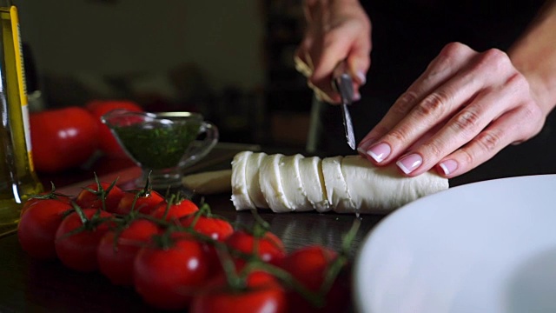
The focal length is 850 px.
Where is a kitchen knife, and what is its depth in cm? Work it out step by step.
Position in the image: (346, 98)
Opposite edges: (340, 62), (353, 149)
Size in pixels = √((353 - 340)² + (149 - 62)²) = 88 px
True size ≈ 8.3 cm
Distance = focal length × true size / size in pixels = 850 × 8.3 / 88 = 80.2 cm
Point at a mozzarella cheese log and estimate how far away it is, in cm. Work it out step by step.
Position in the image: (325, 183)
Opposite edges: (233, 180), (445, 189)
Size in pixels = √((445 - 233)² + (189 - 180)²) = 212 px
True size ≈ 17.3 cm
Distance = focal length × true size / size in pixels = 850 × 17.3 / 212 = 69.4 cm
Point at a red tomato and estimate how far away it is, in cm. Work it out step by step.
Position in the image: (170, 273)
Opposite edges: (138, 293), (204, 252)
Size in pixels = √((204 - 138)² + (293 - 252)²) = 78 px
True size ≈ 4.6 cm
Distance = focal length × true size / size in pixels = 850 × 4.6 / 78 = 50.1 cm
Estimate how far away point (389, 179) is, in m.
0.681
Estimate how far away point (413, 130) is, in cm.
69.4
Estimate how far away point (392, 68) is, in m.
1.048
